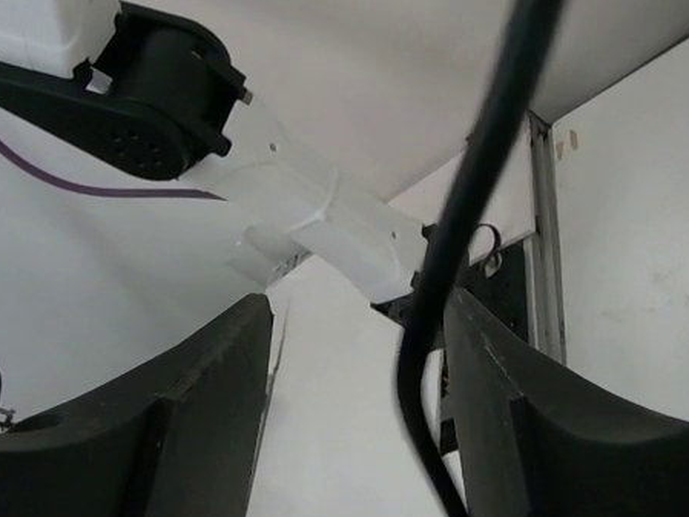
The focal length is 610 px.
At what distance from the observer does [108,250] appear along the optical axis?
117.2cm

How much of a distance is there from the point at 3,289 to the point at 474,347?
1.37 metres

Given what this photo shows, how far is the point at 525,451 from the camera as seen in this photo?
68 millimetres

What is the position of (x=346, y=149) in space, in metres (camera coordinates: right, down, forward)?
(0.003, -0.151, 0.833)

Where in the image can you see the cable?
(499, 112)

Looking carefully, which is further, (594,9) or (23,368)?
(23,368)

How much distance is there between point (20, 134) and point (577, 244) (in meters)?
0.82

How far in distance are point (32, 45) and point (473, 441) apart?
0.34m

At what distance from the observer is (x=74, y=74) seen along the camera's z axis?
0.35 metres

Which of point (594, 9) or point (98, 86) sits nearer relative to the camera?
point (98, 86)

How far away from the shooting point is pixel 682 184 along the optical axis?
1.579ft

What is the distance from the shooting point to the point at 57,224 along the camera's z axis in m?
1.12

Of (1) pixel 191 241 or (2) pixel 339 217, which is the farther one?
(1) pixel 191 241

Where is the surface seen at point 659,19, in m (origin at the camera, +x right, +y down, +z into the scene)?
(0.345, -0.262, 0.627)

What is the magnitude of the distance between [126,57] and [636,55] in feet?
1.85

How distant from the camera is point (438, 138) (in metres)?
0.80

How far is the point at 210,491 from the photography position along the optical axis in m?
0.10

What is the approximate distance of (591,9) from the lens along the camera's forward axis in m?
0.63
